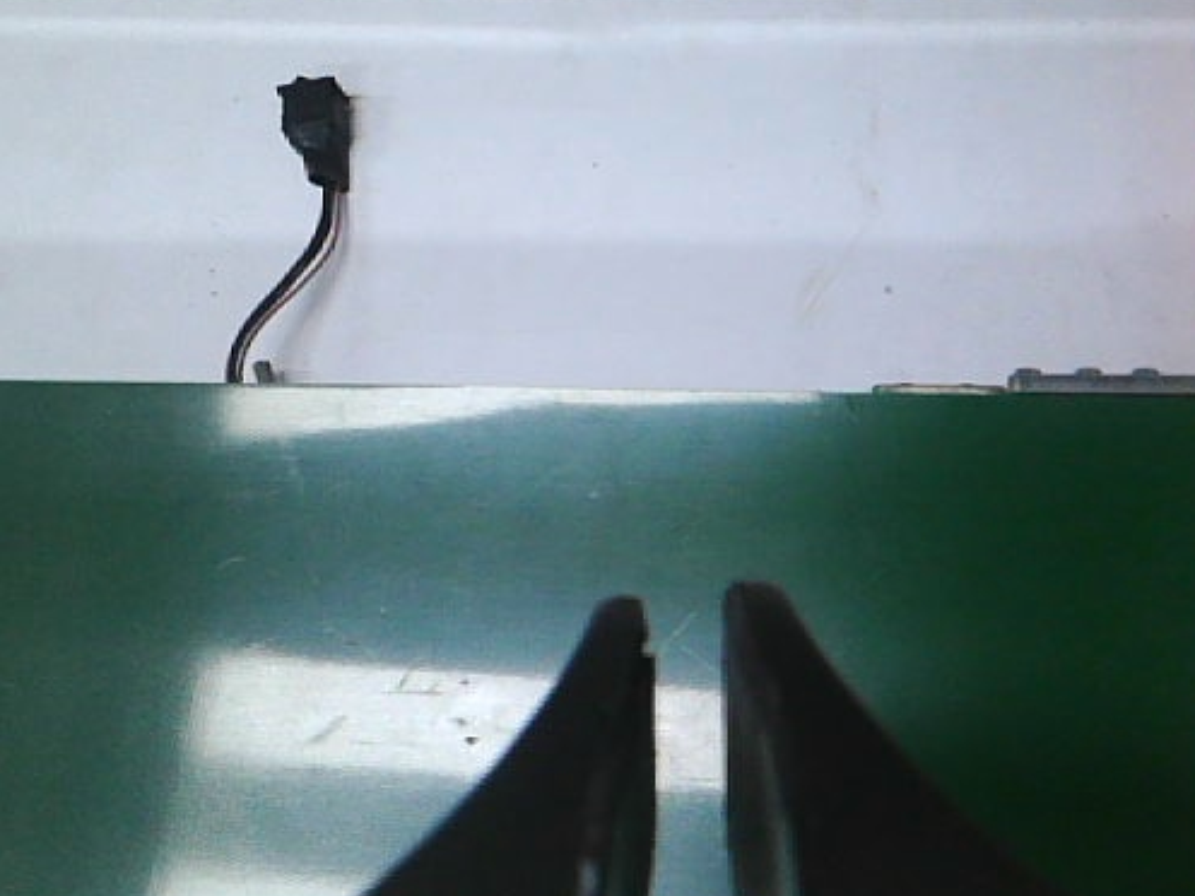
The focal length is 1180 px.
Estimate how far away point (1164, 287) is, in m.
0.364
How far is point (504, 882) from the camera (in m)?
0.067
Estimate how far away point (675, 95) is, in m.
0.406
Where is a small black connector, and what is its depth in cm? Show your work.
Position in the image: (316, 109)
Edge pixels: (314, 80), (314, 181)
Apparent size = 181 − 80 = 101 px
True size ≈ 3.6 cm
Depth = focal length × true size ÷ apparent size = 1180 × 3.6 ÷ 101 = 42.1 cm
